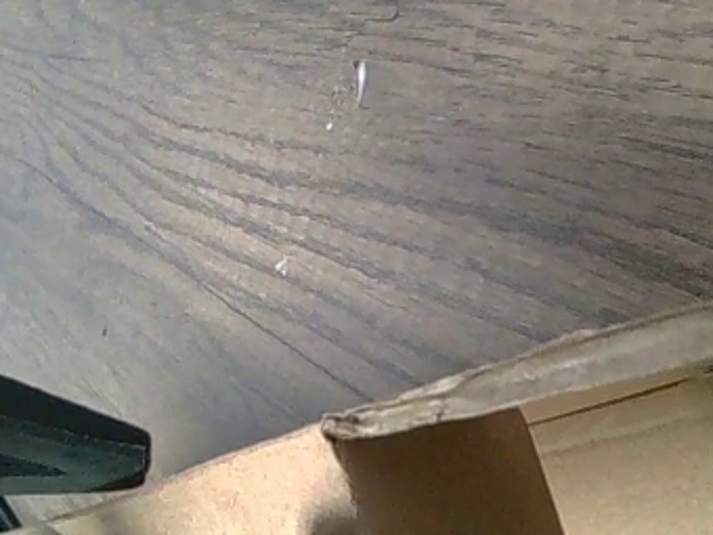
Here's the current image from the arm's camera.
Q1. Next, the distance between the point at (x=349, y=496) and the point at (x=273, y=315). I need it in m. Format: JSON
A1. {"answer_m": 0.177}

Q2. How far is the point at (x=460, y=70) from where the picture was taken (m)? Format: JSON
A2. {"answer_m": 0.201}

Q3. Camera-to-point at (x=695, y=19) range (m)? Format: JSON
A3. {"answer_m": 0.152}

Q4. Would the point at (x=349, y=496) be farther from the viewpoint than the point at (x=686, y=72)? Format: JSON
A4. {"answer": false}

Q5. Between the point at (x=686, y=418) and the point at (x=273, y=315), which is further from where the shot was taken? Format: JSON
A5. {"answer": "point at (x=273, y=315)"}

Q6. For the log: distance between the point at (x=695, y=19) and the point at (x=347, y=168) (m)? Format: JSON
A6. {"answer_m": 0.108}

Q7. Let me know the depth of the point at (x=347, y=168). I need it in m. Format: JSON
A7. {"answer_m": 0.235}

